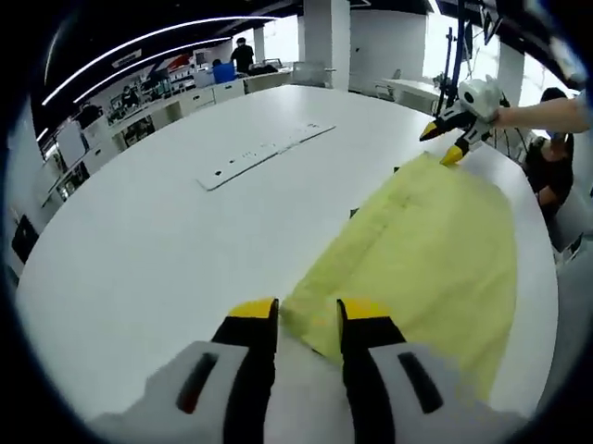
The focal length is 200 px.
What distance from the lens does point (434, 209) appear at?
0.20 metres

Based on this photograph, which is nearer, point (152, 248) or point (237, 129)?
point (152, 248)

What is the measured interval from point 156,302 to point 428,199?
0.33m

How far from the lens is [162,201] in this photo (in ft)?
0.77

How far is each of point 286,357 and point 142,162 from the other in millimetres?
519

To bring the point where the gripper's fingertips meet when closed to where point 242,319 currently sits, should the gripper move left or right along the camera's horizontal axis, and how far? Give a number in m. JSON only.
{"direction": "left", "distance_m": 0.030}

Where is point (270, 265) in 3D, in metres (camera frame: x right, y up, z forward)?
(-0.031, -0.043, 0.166)

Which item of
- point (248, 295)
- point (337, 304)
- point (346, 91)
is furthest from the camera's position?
point (346, 91)

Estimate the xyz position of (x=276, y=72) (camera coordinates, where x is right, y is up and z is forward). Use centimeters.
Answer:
(-40.0, 198.6, 213.0)

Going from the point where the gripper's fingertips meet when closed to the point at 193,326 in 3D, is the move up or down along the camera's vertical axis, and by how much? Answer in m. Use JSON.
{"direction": "down", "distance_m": 0.039}

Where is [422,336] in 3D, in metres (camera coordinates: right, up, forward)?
(0.091, -0.092, 0.110)

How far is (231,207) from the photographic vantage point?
0.719 feet

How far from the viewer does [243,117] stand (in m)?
0.48

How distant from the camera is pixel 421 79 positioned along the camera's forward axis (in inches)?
118.59

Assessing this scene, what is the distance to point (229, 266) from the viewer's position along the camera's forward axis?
16.5 centimetres

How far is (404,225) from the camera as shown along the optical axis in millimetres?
188

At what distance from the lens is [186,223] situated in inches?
8.00

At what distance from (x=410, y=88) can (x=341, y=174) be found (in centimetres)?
209.1

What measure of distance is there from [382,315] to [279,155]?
27.4cm

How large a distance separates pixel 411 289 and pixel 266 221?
0.511 ft

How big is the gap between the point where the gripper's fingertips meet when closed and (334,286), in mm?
33

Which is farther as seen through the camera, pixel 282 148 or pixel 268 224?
pixel 282 148

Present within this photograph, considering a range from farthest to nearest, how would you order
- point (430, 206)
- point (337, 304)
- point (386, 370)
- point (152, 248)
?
point (430, 206) → point (152, 248) → point (337, 304) → point (386, 370)

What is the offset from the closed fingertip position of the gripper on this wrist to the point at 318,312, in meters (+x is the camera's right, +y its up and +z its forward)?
(0.012, -0.019, 0.007)

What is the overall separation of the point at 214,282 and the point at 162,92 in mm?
5768

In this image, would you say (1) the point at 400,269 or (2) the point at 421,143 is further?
(2) the point at 421,143

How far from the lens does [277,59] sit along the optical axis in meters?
3.27
